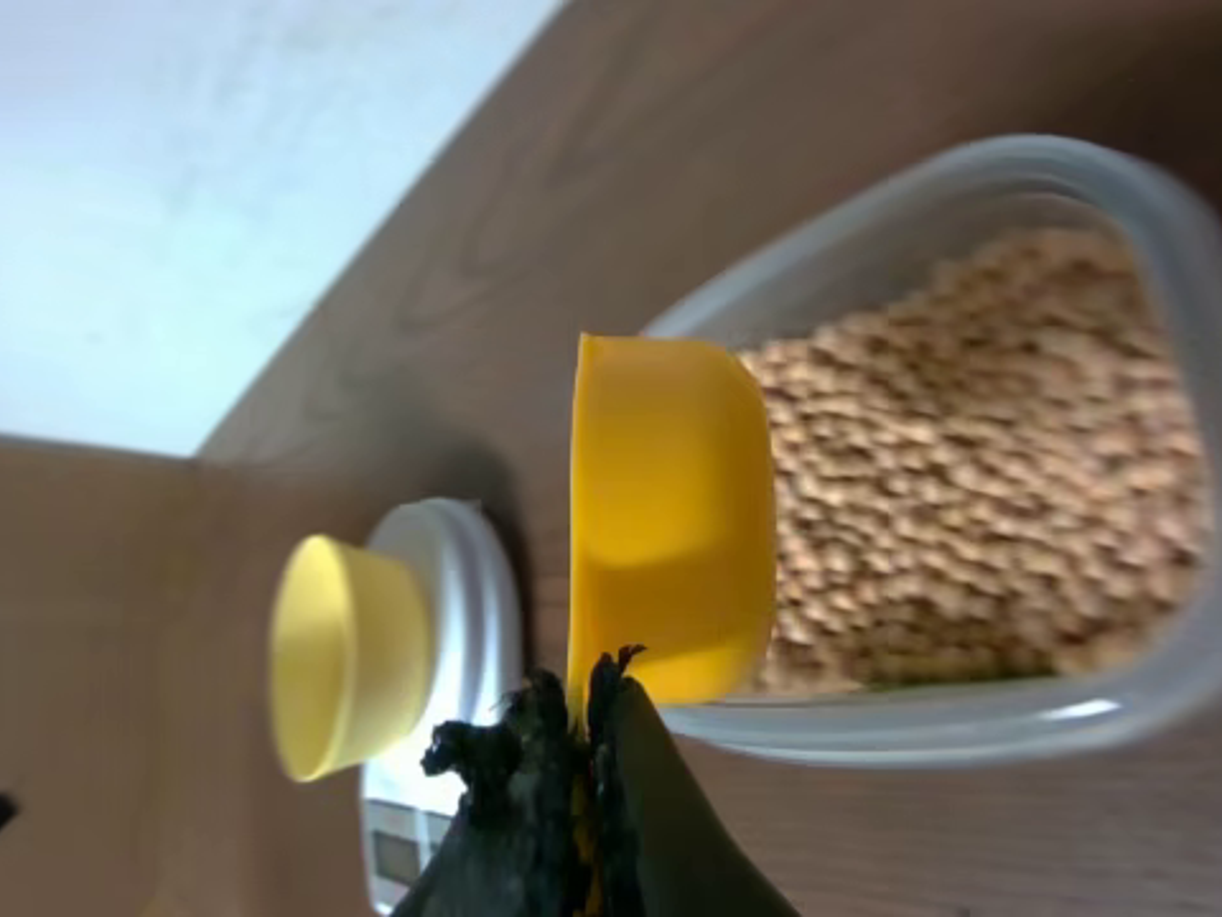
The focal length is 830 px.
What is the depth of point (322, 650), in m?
0.465
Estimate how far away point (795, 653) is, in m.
0.207
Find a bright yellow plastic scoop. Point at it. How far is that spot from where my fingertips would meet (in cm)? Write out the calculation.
Where the fingertips would meet: pixel (552, 757), depth ≈ 9.5 cm
Bright yellow plastic scoop: pixel (673, 454), depth ≈ 13.0 cm
Ahead = object depth − fingertip depth = 13.0 − 9.5 = 3.5 cm
Right of the fingertips ≈ 1.9 cm
Down from the fingertips ≈ -3.5 cm
Distance = √(ahead² + right² + down²) = √(3.5² + 1.9² + (-3.5)²) = 5.3 cm
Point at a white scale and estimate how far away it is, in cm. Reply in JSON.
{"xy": [436, 533], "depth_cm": 41.4}
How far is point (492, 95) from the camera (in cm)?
51.8
